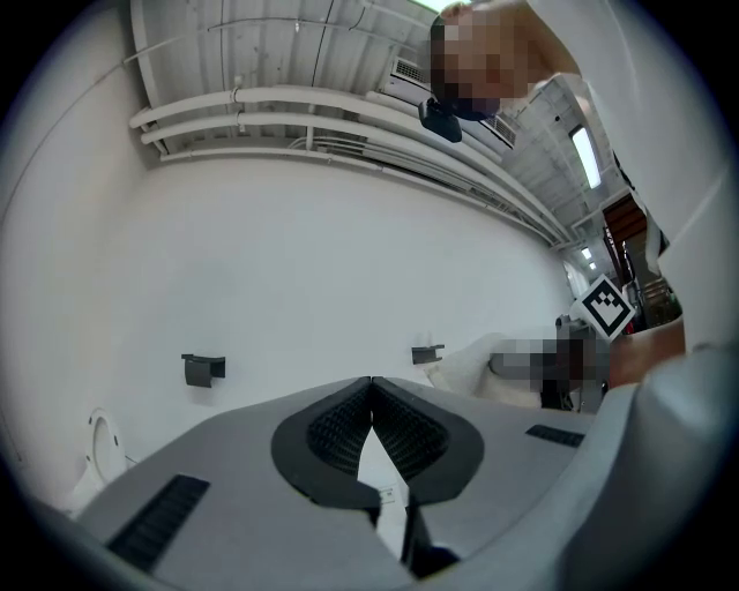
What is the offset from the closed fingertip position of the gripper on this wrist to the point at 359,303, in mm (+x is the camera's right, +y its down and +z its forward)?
(-58, 0, 918)

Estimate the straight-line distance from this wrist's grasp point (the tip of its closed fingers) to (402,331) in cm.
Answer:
98.7

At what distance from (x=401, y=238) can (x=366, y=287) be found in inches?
20.75

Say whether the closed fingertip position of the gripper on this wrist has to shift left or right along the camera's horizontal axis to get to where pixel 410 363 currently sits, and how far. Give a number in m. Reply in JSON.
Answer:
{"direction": "right", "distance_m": 0.252}

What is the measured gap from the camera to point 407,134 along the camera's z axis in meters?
1.154

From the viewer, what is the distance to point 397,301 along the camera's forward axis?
1.113 m

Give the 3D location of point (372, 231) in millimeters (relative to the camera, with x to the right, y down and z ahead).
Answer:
(31, -459, 1228)

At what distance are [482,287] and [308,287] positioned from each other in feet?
4.857

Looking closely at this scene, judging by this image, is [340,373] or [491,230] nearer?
[340,373]

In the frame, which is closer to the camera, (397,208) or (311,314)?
(311,314)

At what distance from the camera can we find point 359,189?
1.334 meters

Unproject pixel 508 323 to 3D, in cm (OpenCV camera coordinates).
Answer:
(140.8, 29.9, 145.6)

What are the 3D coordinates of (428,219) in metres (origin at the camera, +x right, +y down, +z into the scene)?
(0.561, -0.687, 1.487)

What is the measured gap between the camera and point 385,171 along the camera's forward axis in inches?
55.07

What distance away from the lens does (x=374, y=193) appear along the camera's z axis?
1.374m

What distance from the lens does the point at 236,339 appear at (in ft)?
2.463

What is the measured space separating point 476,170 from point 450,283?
1.365 m

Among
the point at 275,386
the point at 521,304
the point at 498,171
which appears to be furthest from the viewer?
the point at 521,304

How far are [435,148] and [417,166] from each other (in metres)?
0.267

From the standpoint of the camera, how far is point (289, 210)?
107.3 cm

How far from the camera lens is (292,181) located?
1.157 m

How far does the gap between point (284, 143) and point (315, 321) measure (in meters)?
1.732

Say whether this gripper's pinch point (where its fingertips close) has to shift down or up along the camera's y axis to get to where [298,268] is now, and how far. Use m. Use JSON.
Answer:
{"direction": "up", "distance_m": 0.204}

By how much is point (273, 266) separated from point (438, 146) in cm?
172.5

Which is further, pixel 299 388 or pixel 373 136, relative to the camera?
pixel 373 136

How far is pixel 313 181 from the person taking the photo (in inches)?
47.82

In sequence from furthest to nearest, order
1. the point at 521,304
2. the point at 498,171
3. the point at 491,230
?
1. the point at 491,230
2. the point at 521,304
3. the point at 498,171
